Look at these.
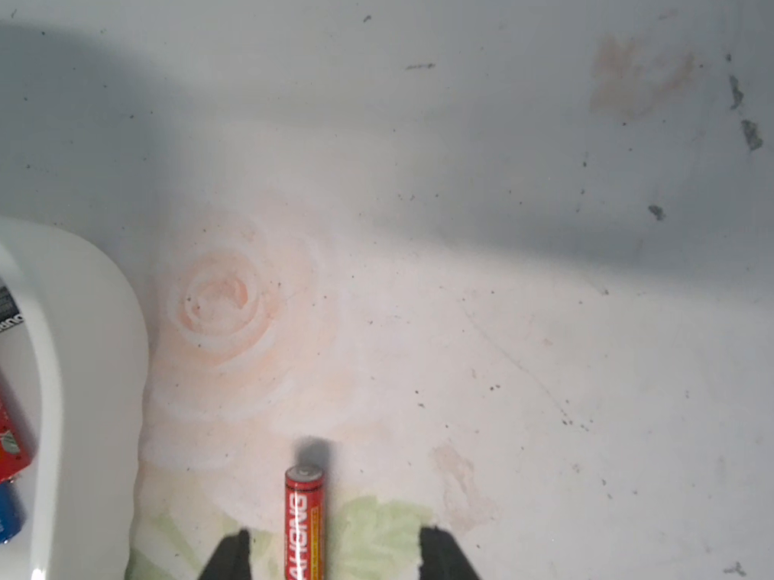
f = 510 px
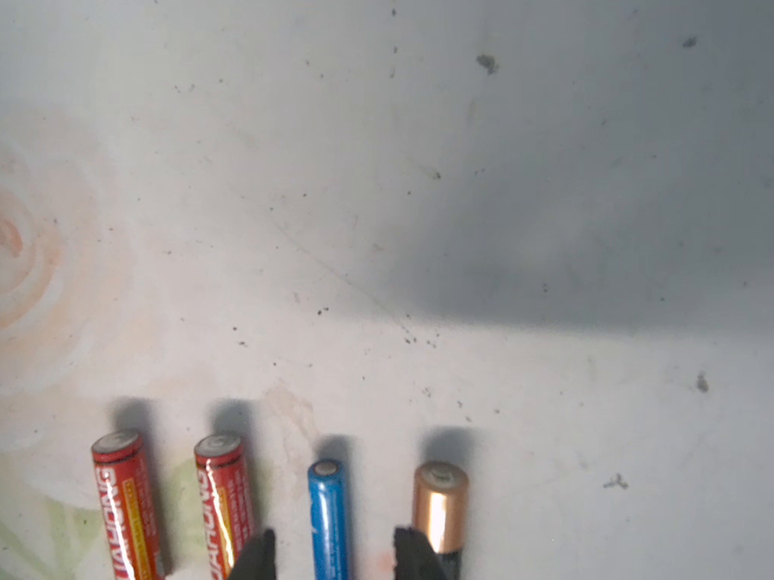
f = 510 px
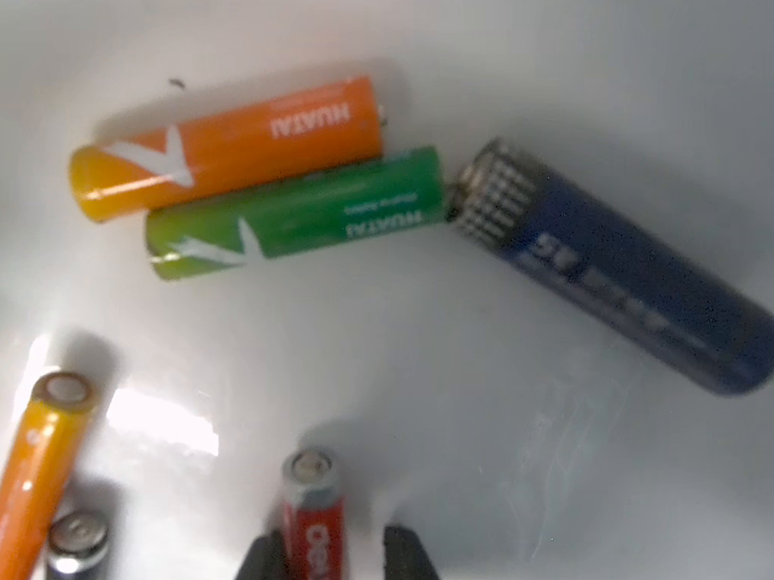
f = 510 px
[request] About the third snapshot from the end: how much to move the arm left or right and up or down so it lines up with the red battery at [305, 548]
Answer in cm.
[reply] Just 0.5 centimetres to the left and 6.9 centimetres down.
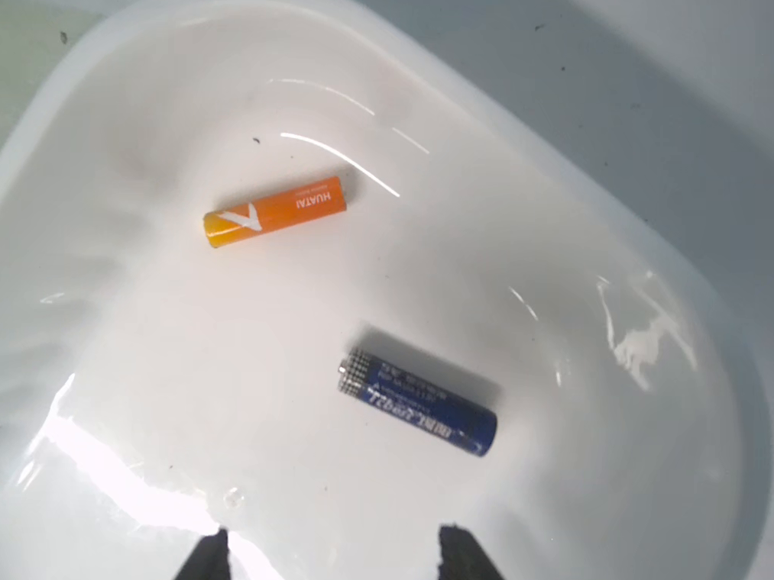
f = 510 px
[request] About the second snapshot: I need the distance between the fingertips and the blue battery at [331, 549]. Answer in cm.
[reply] I estimate 5.3 centimetres.
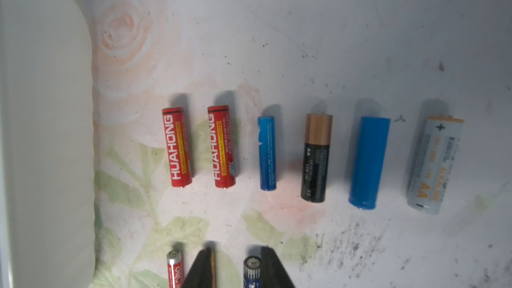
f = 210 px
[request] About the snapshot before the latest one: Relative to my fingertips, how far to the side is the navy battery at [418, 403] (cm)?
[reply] 3.0 centimetres to the right, roughly.
